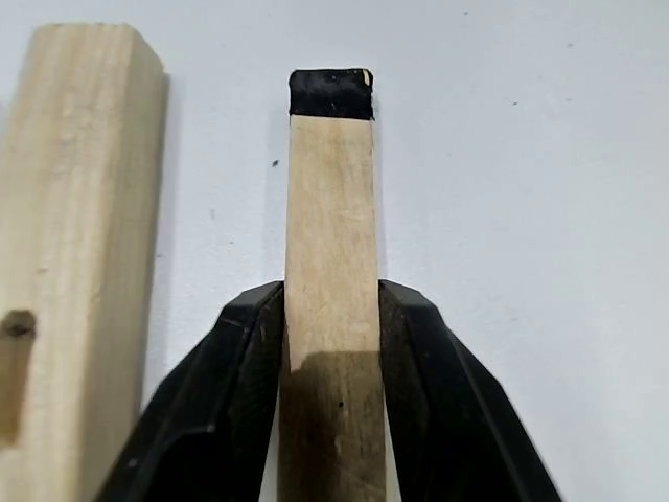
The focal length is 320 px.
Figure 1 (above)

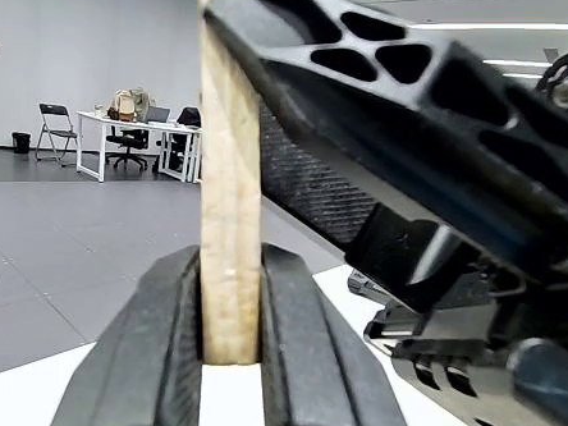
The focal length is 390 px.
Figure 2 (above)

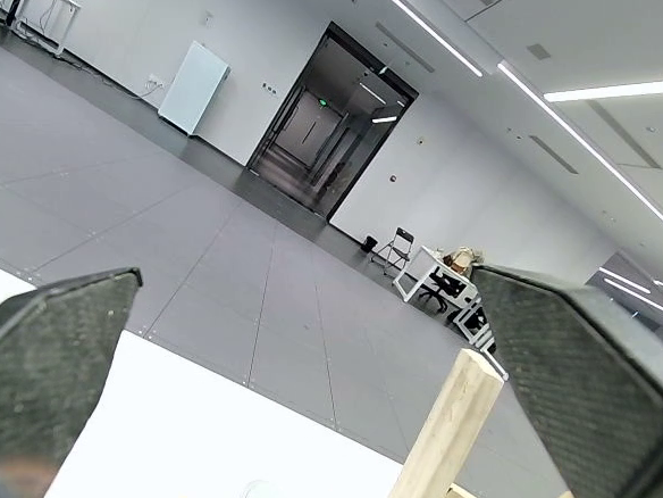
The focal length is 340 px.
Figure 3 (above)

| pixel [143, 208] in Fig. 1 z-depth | 0.10 meters |
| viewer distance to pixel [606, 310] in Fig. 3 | 0.06 meters |
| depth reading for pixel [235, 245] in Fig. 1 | 0.10 meters |
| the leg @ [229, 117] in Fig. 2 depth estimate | 0.08 meters |
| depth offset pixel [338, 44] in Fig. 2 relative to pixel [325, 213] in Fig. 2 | -0.05 meters |
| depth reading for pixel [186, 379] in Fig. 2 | 0.07 meters |
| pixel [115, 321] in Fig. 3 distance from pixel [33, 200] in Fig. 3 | 1.99 meters |
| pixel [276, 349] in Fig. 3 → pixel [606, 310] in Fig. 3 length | 1.72 meters |
